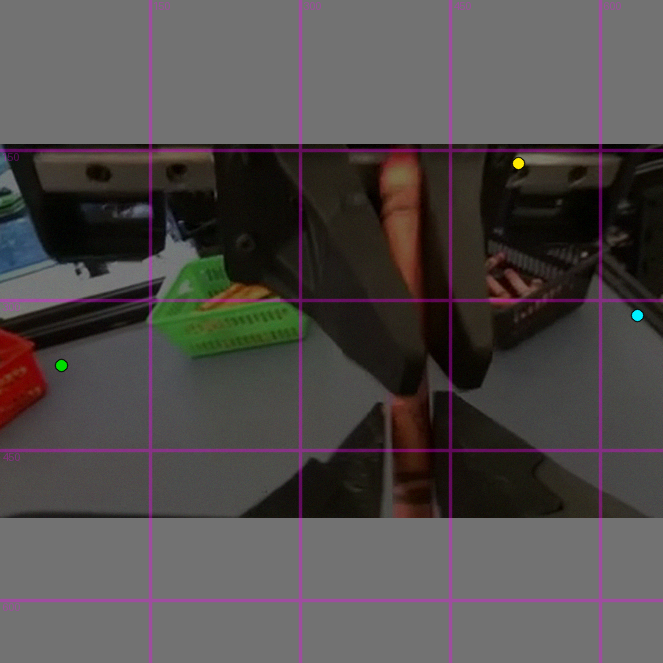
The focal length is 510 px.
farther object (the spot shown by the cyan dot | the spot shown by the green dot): the spot shown by the green dot
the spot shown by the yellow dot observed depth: 15.4 centimetres
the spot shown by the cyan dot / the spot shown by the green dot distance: 57.4 centimetres
